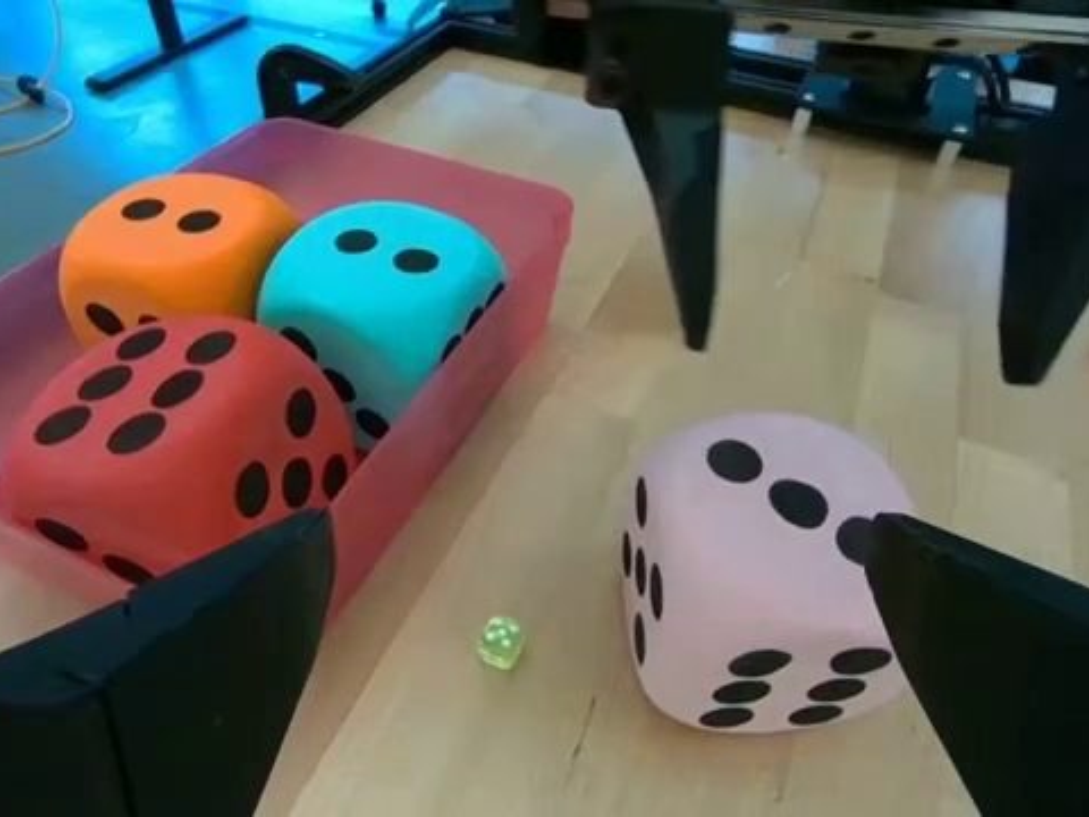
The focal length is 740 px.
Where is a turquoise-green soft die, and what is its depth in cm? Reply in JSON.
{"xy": [380, 273], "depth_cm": 27.5}
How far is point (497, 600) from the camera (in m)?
0.278
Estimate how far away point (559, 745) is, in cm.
24.2
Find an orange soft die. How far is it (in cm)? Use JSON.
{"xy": [169, 239], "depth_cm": 27.9}
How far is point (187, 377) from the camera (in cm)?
21.6
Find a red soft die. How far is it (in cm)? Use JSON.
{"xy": [169, 443], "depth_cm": 19.9}
